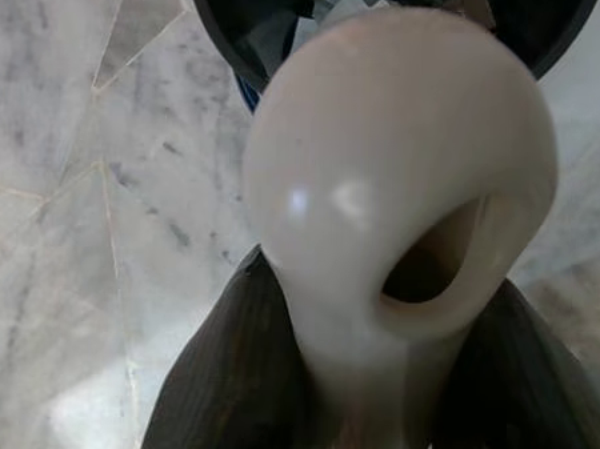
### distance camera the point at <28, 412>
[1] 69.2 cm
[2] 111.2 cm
1

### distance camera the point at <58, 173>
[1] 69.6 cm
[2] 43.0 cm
1

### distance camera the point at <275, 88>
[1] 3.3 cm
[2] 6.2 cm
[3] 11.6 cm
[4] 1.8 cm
2

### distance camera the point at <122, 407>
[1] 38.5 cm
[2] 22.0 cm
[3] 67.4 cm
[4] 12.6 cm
3

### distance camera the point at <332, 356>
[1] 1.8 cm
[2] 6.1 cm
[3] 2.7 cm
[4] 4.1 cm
2

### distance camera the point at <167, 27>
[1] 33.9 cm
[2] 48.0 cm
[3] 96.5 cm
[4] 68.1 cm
4

